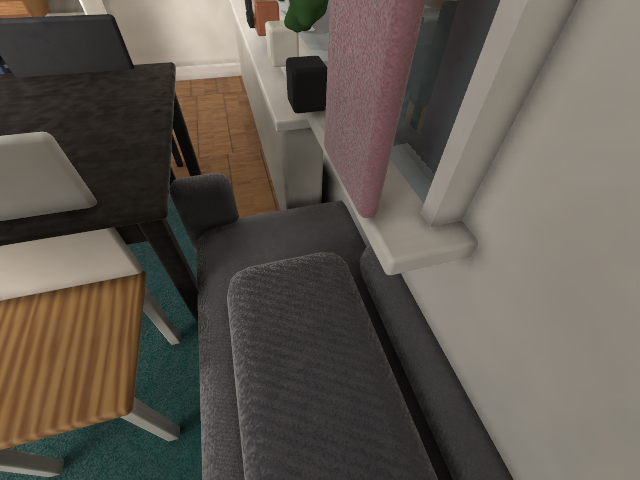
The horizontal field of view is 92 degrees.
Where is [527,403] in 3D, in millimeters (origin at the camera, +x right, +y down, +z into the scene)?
(360, 284, 536)

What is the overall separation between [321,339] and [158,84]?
115.8cm

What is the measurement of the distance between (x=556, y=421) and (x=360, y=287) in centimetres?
63.0

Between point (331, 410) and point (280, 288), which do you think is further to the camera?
point (280, 288)

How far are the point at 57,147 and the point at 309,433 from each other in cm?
79.6

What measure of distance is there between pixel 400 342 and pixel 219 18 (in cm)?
322.1

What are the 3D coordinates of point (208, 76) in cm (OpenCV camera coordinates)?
(-110.2, -161.6, 305.3)

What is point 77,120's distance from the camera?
3.341 feet

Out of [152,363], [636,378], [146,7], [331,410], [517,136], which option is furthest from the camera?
[146,7]

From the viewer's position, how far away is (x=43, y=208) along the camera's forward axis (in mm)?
720

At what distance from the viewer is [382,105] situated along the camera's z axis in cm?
43.1

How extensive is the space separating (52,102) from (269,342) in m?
1.153

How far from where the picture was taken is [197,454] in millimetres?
1033

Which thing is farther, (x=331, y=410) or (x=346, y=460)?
(x=331, y=410)

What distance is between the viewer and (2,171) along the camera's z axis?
63.7 centimetres

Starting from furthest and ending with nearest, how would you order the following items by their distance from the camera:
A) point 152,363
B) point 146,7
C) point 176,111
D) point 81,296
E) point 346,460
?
1. point 146,7
2. point 176,111
3. point 152,363
4. point 81,296
5. point 346,460

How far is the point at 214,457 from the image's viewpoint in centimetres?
75.2

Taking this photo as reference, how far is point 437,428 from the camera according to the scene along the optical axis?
2.365 ft

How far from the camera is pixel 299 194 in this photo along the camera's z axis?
136.2 cm

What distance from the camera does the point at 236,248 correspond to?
1.155 metres

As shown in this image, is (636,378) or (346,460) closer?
(636,378)

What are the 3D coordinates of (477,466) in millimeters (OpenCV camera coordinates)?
(325, 468, 638)

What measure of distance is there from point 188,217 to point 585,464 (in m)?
1.208
